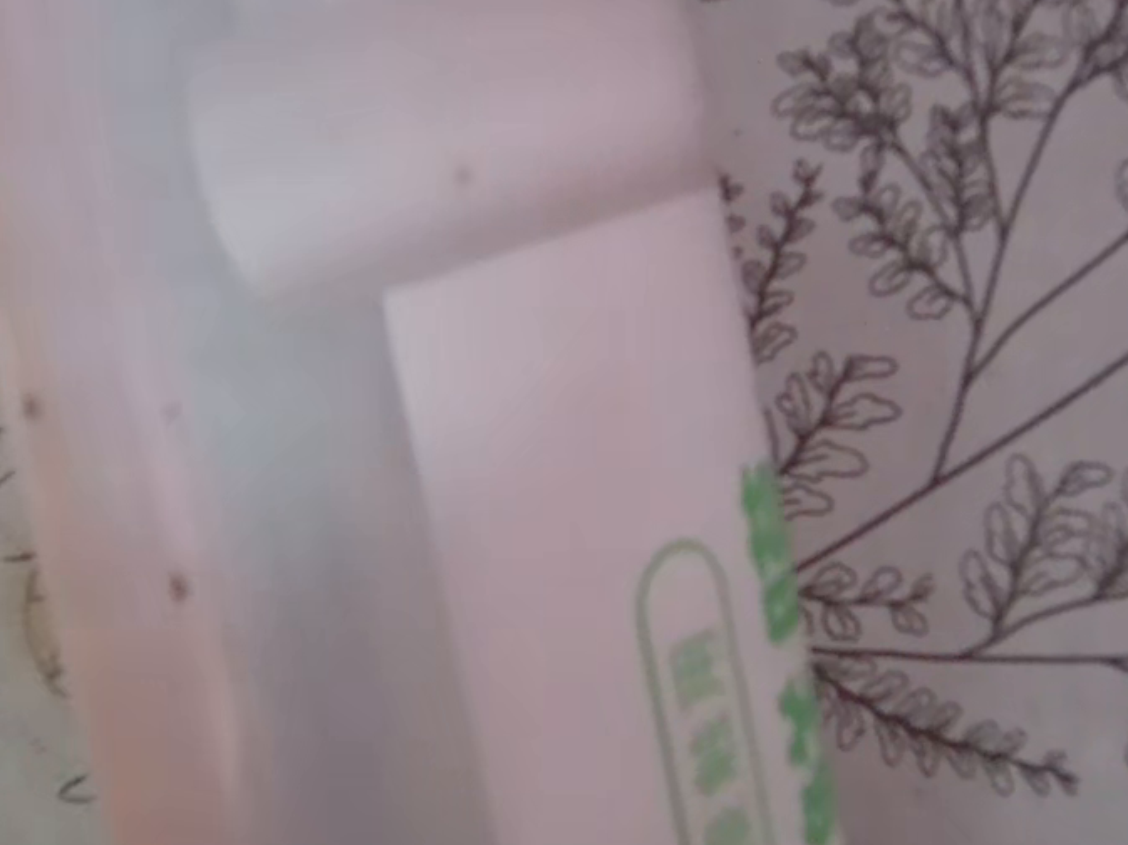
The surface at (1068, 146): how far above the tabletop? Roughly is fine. 0.00 m
